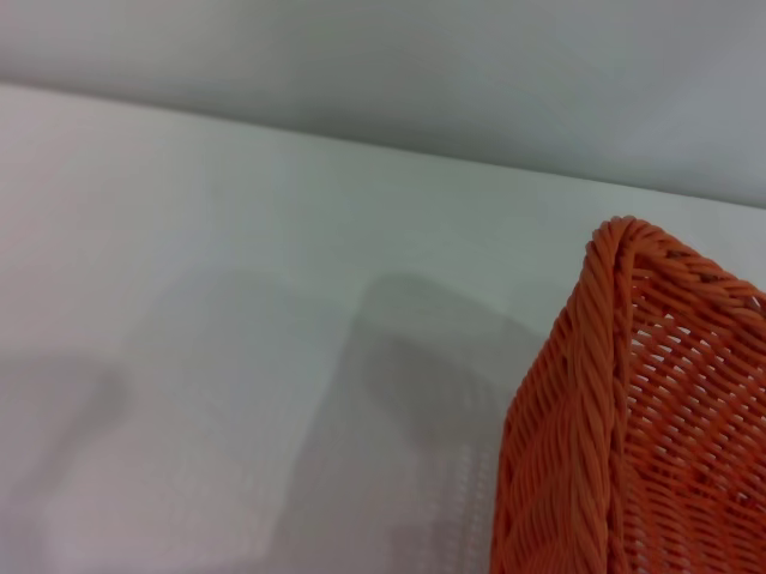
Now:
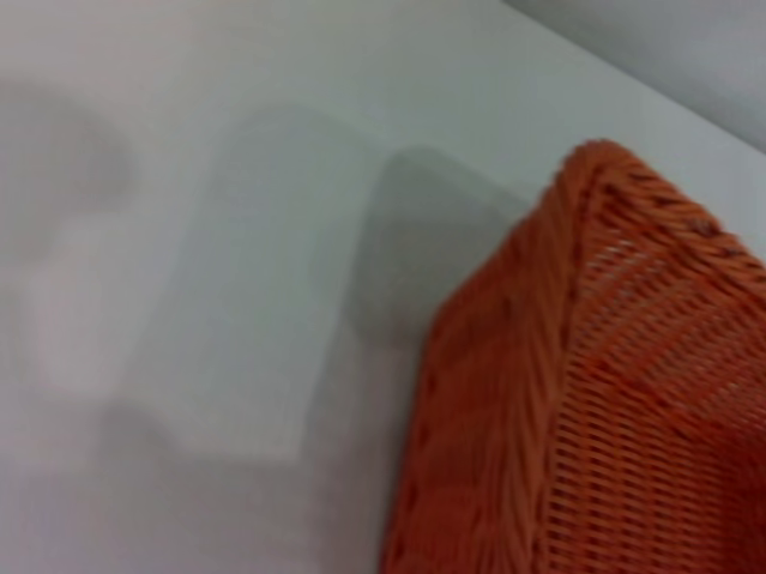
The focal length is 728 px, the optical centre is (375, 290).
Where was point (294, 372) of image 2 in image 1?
[391, 502]
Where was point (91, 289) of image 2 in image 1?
[227, 476]
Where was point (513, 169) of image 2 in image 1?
[523, 287]
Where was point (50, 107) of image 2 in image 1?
[168, 347]
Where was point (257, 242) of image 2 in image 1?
[337, 405]
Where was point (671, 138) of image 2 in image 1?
[653, 219]
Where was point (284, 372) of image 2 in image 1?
[383, 504]
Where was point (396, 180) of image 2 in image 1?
[431, 324]
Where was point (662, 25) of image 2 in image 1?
[614, 136]
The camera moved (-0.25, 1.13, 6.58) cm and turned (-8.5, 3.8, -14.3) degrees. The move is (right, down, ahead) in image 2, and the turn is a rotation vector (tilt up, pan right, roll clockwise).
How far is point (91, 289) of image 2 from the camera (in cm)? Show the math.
Same point in image 1: (227, 476)
Lens distortion: small
With the camera's turn undone = (227, 476) rotated by (8.5, -3.8, 14.3) degrees = (152, 320)
Shift in x = 152 - 91 = 61 px
Pixels from centre = 152 - 375 = -223 px
Depth = (focal length * move right - pixels from centre * move ahead) / shift = (728 * (-0.25) - (-223) * 6.58) / 61 = (-182 - (-1467.34)) / 61 = 1285.34 / 61 = 21.1 cm
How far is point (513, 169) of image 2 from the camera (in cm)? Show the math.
Same point in image 1: (523, 287)
Lens distortion: small
With the camera's turn undone = (523, 287) rotated by (8.5, -3.8, 14.3) degrees = (484, 211)
Shift in y = 211 - 169 = 42 px
Pixels from centre = 211 - 290 = -79 px
Depth = (focal length * move down - pixels from centre * move ahead) / shift = (728 * 1.13 - (-79) * 6.58) / 42 = (822.64 - (-519.82)) / 42 = 1342.46 / 42 = 32.0 cm
